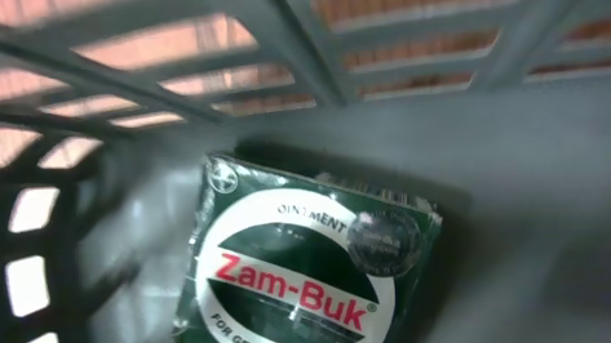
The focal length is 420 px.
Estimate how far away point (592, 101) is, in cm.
10.6
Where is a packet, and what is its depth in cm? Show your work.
Position in the image: (313, 245)
Edge pixels: (193, 233), (404, 315)
Size in the image = √((404 - 193)² + (315 - 233)²) = 226 px
Physical size ≈ 6.3 cm
Distance from the camera = focal length · physical size / size in the image = 420 · 6.3 / 226 = 11.7 cm
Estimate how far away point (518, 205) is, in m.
0.116
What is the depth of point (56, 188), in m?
0.144
